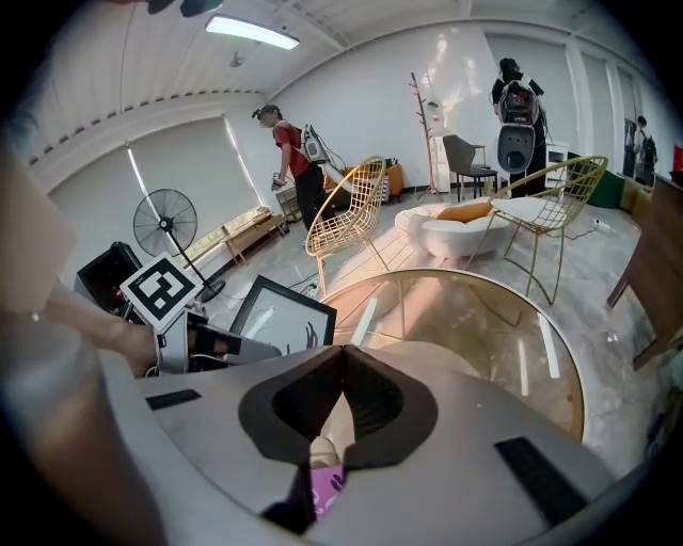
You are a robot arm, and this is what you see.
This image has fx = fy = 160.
- how far is it the person seen at [289, 148] to point [457, 150]
Report lengths in feet.
- 5.3ft
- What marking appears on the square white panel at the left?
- It bears a black-and-white blocky marker pattern resembling a fiducial code.
- I'd like the distance from the camera to point [457, 150]. Report lengths in feet.
- 3.9ft
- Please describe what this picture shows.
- A wide-angle view from a gripper shows a bright room with wire chairs, a round glass-topped table, a standing fan and several people, some of whom are wearing backpack-like equipment.
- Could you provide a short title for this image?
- Gripper's View of a Furnished Room
